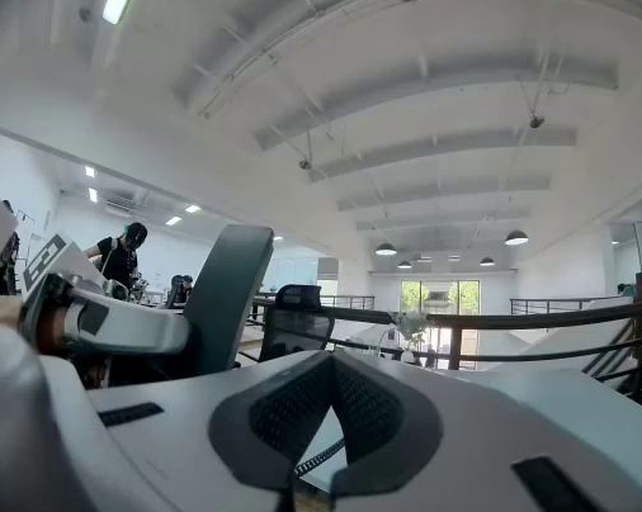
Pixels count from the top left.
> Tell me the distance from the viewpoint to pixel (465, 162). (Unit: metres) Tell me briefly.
3.01m.
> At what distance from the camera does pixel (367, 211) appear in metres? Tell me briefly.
About 5.40m.
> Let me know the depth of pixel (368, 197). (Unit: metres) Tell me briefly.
Roughly 4.99m.
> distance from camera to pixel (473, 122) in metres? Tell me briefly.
2.11m.
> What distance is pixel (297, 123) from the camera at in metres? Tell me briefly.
Around 2.73m.
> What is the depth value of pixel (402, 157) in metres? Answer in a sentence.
The camera is 3.22m from pixel (402, 157).
